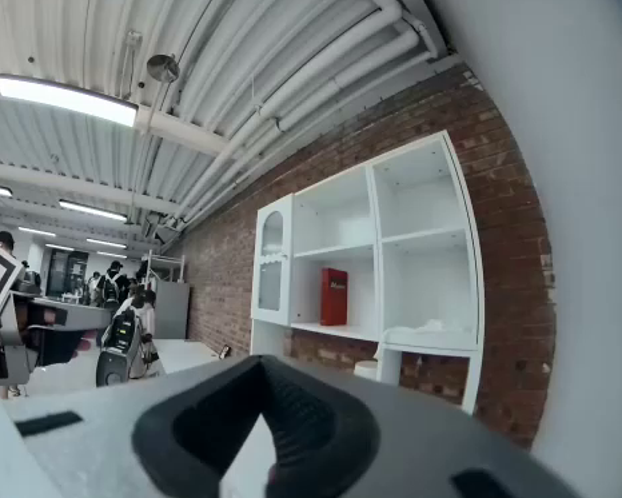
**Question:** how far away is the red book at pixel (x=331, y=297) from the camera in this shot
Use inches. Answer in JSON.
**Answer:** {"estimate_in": 34.5}

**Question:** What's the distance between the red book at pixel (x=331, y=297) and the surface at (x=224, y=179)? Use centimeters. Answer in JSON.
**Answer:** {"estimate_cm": 158.5}

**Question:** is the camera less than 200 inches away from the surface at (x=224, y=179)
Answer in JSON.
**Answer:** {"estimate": true}

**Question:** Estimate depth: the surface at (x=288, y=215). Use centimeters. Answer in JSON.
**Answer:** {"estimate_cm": 98.7}

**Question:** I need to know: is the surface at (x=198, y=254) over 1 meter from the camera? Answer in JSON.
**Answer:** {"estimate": true}

